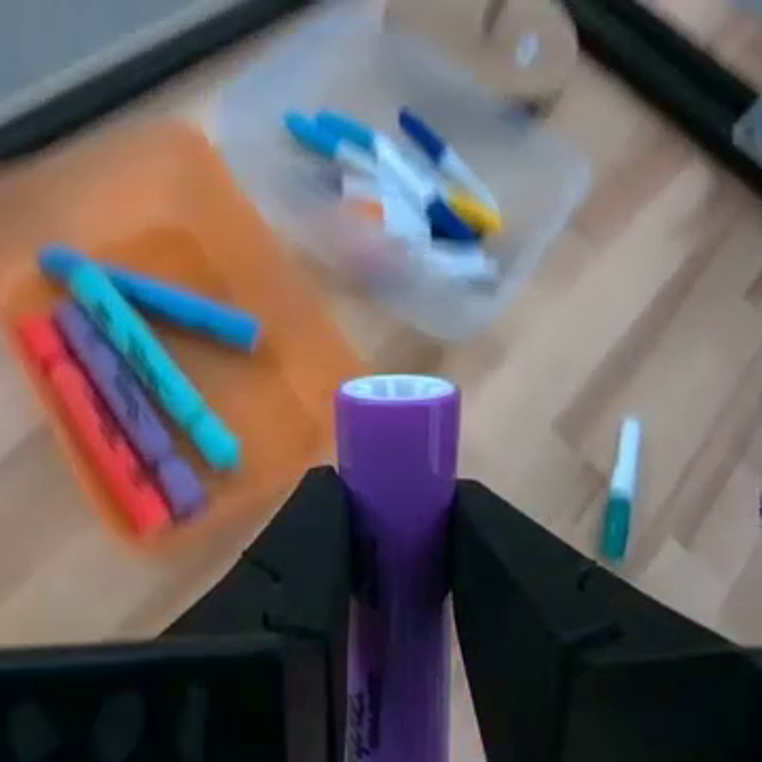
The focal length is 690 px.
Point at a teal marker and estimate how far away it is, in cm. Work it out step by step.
Pixel: (115, 316)
Edge pixels: (76, 267), (233, 466)
Size in pixels = √((233 − 76)² + (466 − 267)²) = 253 px
Actual size ≈ 12.5 cm
Distance = focal length × actual size / size in pixels = 690 × 12.5 / 253 = 34.1 cm
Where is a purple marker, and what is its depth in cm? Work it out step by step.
Pixel: (106, 367)
Edge pixels: (65, 301), (195, 512)
Size in pixels = √((195 − 65)² + (512 − 301)²) = 248 px
Actual size ≈ 12.4 cm
Distance = focal length × actual size / size in pixels = 690 × 12.4 / 248 = 34.5 cm
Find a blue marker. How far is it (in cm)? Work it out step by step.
Pixel: (185, 307)
Edge pixels: (40, 254), (256, 336)
Size in pixels = √((256 − 40)² + (336 − 254)²) = 231 px
Actual size ≈ 11.9 cm
Distance = focal length × actual size / size in pixels = 690 × 11.9 / 231 = 35.5 cm
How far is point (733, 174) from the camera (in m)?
0.506
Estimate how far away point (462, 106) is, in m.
0.445
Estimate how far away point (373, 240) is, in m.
0.404
